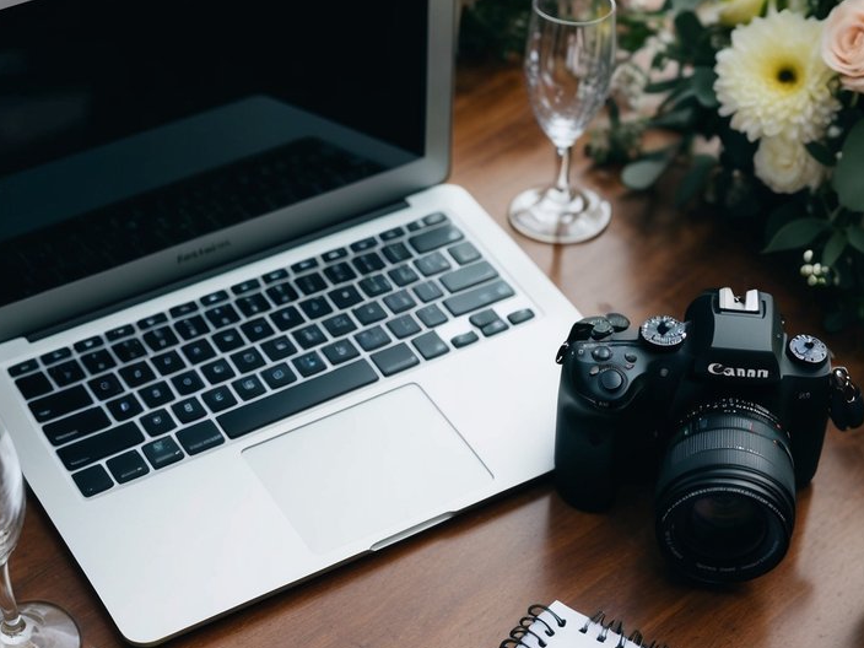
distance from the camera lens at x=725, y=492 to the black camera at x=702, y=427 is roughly 3.9 cm
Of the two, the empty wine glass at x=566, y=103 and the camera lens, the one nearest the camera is the camera lens.
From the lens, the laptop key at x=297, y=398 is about 105.8 cm away.
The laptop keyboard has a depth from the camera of 107.5 cm.
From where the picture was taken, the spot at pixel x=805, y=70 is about 109.4 cm away.
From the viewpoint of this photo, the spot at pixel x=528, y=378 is 107.8 cm away.
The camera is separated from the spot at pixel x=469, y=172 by 120.6 cm.
